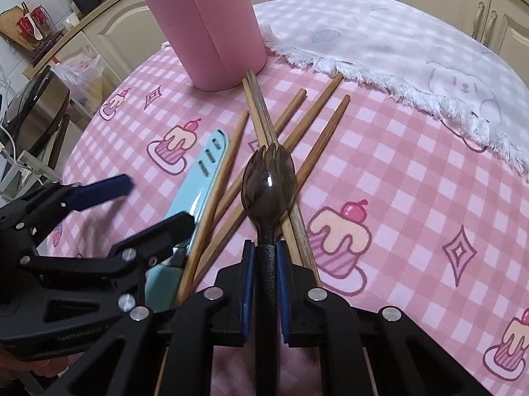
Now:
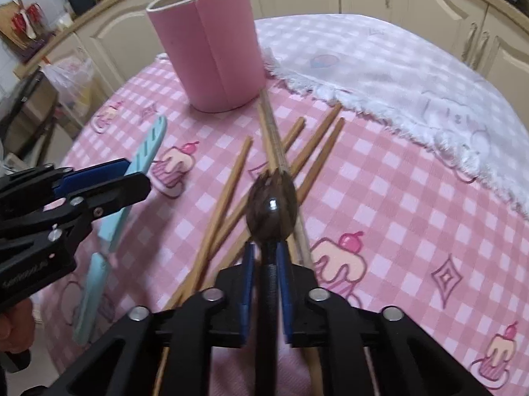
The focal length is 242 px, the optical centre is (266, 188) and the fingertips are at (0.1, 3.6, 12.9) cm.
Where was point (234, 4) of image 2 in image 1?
out of view
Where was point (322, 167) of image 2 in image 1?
[322, 136]
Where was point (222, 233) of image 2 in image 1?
[223, 204]
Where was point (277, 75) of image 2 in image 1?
[278, 51]
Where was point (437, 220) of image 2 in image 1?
[447, 189]
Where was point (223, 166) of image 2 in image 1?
[224, 139]
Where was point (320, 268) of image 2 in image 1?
[321, 238]
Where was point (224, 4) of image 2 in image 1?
out of view
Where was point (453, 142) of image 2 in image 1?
[460, 109]
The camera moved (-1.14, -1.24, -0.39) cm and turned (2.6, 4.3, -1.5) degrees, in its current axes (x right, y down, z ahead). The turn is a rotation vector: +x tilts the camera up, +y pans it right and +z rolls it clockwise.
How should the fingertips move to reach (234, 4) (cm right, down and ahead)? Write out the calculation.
Same point in image 1: out of view, so can't triangulate
Depth: about 13.2 cm
Right of the camera: about -2.2 cm
Down from the camera: about -12.9 cm
Offset = (right, down, depth) - fingertips = (-2.2, -12.9, 13.2) - (0.1, 3.6, 12.9) = (-2.3, -16.5, 0.3) cm
Between the fingers? no
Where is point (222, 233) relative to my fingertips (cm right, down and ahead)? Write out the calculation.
Same point in image 1: (223, 204)
Lens distortion: small
Without the rotation = (223, 204) rotated by (-2.6, -4.3, 1.5) degrees = (203, 214)
Parallax in x = 203 - 222 = -19 px
Pixels from centre = 203 - 266 = -63 px
Depth = (focal length * move right - pixels from centre * move ahead) / parallax = (242 * (-1.14) - (-63) * (-0.39)) / (-19) = (-275.88 - 24.57) / (-19) = -300.45 / (-19) = 15.8 cm
Right of the camera = (x - centre x) * depth / focal length = (222 - 266) * 15.8 / 242 = -2.9 cm
Down from the camera = (y - centre y) * depth / focal length = (233 - 188) * 15.8 / 242 = 2.9 cm
Offset = (right, down, depth) - fingertips = (-2.9, 2.9, 15.8) - (0.1, 3.6, 12.9) = (-3.0, -0.7, 2.9) cm
Between the fingers? no
